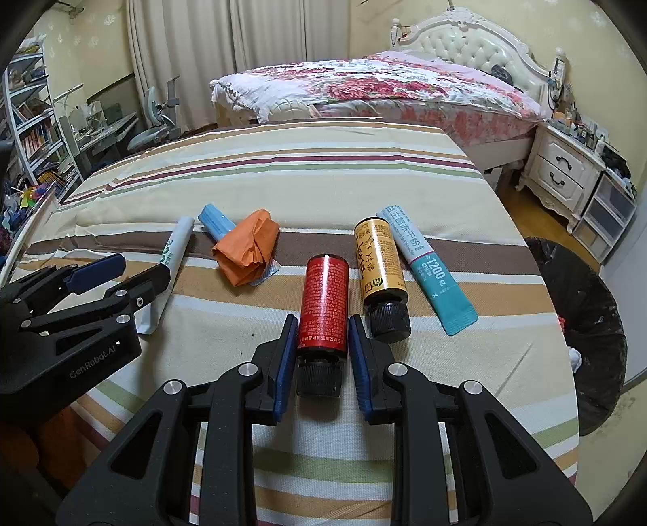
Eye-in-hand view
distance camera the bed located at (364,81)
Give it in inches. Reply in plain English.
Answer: I'd estimate 23.8 in.
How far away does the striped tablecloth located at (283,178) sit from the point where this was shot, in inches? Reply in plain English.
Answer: Roughly 9.0 in.
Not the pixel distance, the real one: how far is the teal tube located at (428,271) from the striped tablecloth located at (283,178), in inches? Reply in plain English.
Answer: Straight line: 6.3 in.
